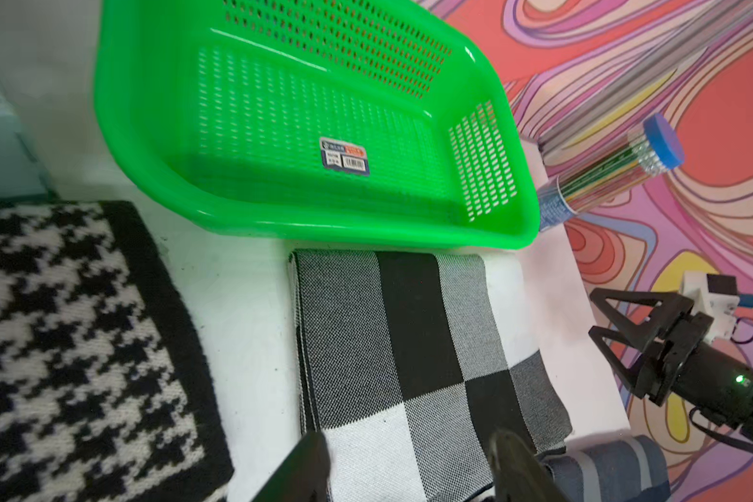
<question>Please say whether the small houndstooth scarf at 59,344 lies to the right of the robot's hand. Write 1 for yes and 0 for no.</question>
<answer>0</answer>
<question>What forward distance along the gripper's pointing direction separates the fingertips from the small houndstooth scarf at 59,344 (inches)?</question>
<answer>2.6 inches</answer>
